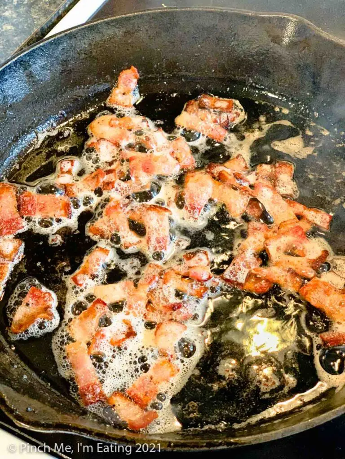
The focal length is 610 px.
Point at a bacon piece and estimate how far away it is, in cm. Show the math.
Pixel: (84, 374)
Opposite edges: (73, 343), (95, 402)
Size in the image = sqrt((95 - 73)^2 + (402 - 343)^2) = 63 px
Actual size: about 3.8 cm
Depth = focal length * actual size / size in the image = 610 * 3.8 / 63 = 36.8 cm
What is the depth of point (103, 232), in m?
0.411
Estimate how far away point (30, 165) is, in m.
0.444
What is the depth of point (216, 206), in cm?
42.3
